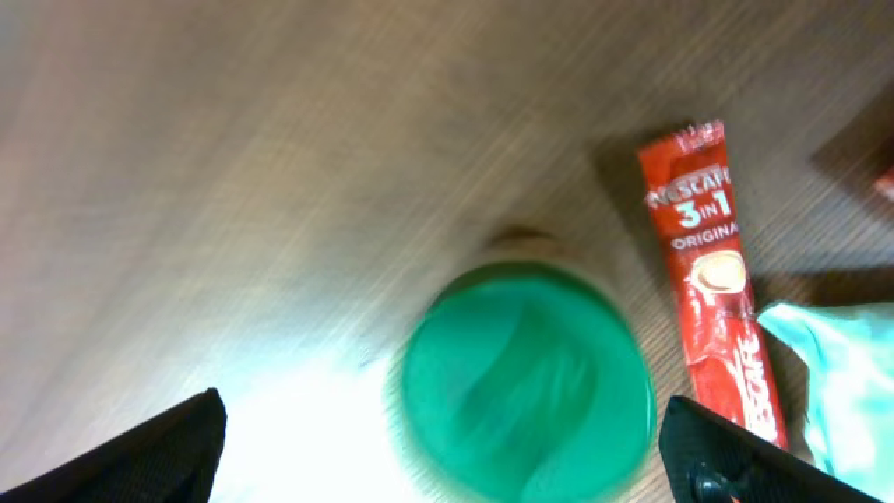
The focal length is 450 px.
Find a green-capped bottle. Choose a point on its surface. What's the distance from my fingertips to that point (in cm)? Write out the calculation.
Where the fingertips would meet: at (442, 416), depth ≈ 9.5 cm
Green-capped bottle: at (528, 384), depth ≈ 11.4 cm
Forward = object depth - fingertip depth = 11.4 - 9.5 = 1.9 cm
Right of the fingertips ≈ 2.2 cm
Down from the fingertips ≈ -0.1 cm
Straight-line distance = √(forward² + right² + down²) = √(1.9² + 2.2² + (-0.1)²) = 2.9 cm
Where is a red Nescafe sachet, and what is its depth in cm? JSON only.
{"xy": [706, 266], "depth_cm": 15.9}
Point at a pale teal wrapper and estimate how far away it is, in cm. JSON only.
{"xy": [845, 384], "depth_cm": 14.3}
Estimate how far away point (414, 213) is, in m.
0.20
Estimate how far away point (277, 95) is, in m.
0.21
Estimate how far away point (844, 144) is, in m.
0.16
